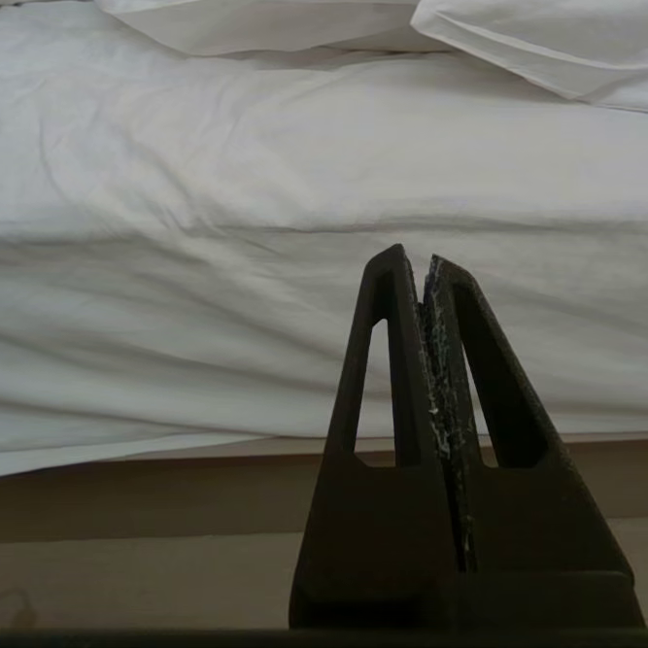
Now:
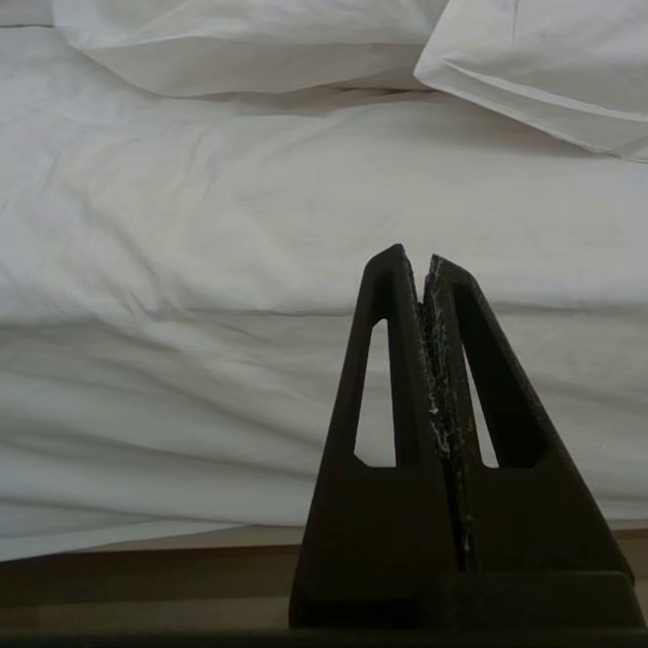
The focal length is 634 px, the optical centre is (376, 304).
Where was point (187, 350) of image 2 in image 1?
[216, 263]
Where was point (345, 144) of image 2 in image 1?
[351, 91]
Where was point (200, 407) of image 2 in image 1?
[225, 319]
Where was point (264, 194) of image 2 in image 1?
[282, 132]
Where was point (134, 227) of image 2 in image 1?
[171, 158]
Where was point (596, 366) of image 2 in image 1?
[568, 280]
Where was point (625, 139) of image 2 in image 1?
[593, 85]
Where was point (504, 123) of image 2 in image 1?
[490, 75]
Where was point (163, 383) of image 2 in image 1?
[194, 295]
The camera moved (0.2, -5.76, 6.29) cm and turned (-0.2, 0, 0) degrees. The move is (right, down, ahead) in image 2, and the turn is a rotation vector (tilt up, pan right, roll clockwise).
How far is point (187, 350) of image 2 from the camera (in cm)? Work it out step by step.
In image 1: (216, 263)
Lens distortion: small
Without the rotation = (216, 263) rotated by (0.2, 0, 0) degrees = (216, 261)
Parallax in y = 261 - 350 = -89 px
Pixels from centre = 261 - 304 = -43 px
Depth = (focal length * move down - pixels from centre * move ahead) / parallax = (634 * (-5.76) - (-43) * 6.29) / (-89) = (-3651.84 - (-270.47)) / (-89) = -3381.37 / (-89) = 38.0 cm
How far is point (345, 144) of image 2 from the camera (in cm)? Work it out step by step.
In image 1: (351, 91)
Lens distortion: small
Without the rotation = (351, 91) rotated by (0.2, 0, 0) degrees = (351, 89)
Parallax in y = 89 - 144 = -55 px
Pixels from centre = 89 - 304 = -215 px
Depth = (focal length * move down - pixels from centre * move ahead) / parallax = (634 * (-5.76) - (-215) * 6.29) / (-55) = (-3651.84 - (-1352.35)) / (-55) = -2299.49 / (-55) = 41.8 cm
